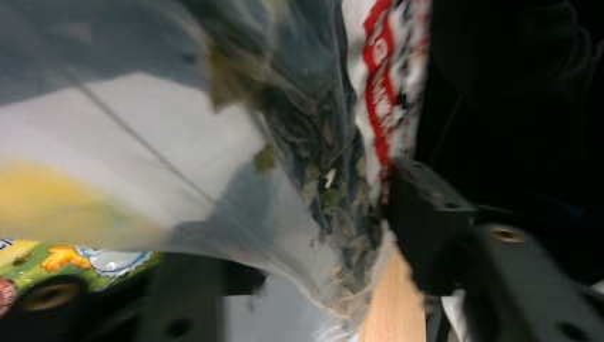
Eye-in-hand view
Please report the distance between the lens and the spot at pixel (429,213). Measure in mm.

about 78 millimeters

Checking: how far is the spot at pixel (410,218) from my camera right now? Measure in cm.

about 8.8 centimeters

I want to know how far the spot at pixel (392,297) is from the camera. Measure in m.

about 0.283 meters

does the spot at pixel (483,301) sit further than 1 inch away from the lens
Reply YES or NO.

YES

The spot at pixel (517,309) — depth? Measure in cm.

about 5.4 centimeters

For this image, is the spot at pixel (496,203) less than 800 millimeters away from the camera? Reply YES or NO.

YES

